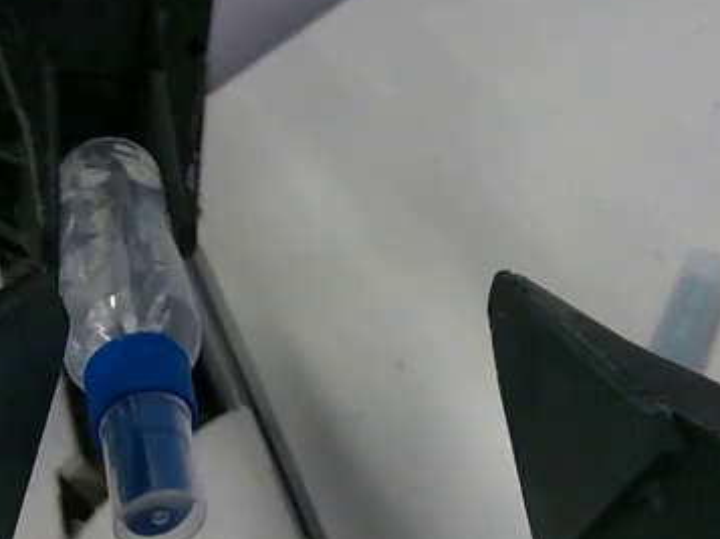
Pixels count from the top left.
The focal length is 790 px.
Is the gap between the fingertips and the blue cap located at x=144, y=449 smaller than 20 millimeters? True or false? false
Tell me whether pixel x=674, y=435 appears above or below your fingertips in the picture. below
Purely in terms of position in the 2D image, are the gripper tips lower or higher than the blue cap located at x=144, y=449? higher
